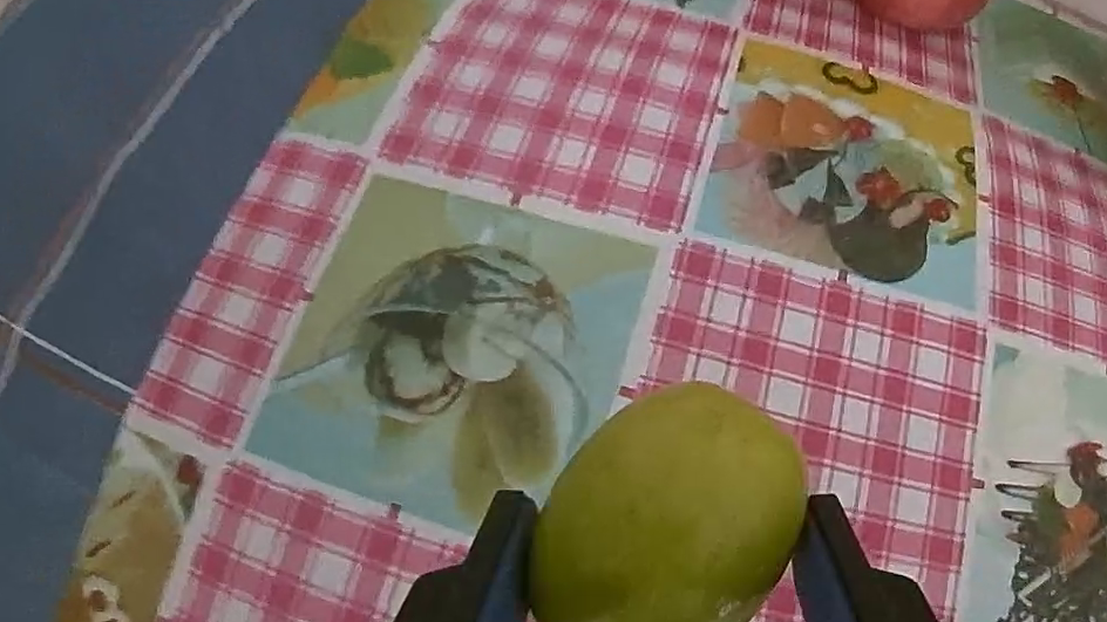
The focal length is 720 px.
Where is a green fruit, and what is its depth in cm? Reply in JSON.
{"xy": [667, 528], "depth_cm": 9.3}
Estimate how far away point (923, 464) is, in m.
0.224
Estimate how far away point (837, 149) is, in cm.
27.2
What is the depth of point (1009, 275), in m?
0.258
